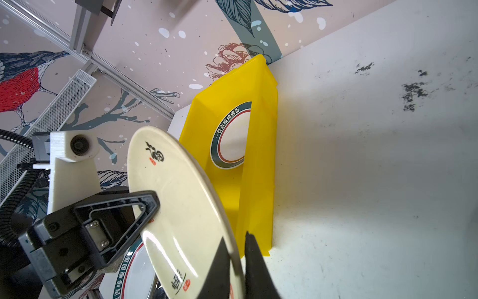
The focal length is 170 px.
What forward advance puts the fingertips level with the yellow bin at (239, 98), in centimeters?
40.6
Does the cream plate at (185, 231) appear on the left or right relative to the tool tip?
left
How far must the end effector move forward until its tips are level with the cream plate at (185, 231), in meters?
0.037
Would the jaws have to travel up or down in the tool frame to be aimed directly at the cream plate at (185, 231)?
down
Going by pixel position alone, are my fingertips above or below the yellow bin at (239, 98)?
below
